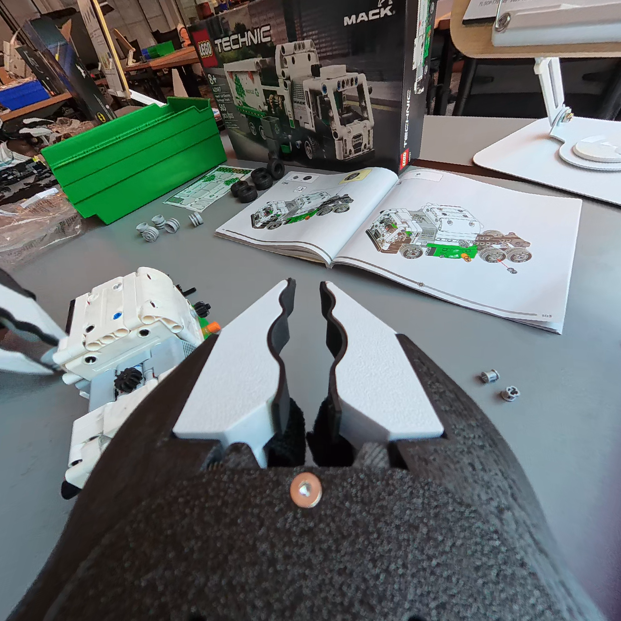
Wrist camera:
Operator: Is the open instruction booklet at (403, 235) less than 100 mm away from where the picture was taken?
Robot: no
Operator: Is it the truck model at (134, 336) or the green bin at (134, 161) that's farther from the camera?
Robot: the green bin
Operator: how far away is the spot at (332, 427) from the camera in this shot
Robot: 171 mm
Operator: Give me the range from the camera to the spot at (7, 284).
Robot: 242 mm
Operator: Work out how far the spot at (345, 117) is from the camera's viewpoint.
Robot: 343 mm
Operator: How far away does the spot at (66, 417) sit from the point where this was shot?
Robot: 225 mm
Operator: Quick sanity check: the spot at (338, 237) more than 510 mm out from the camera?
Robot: no
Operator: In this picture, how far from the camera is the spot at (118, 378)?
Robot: 146 mm
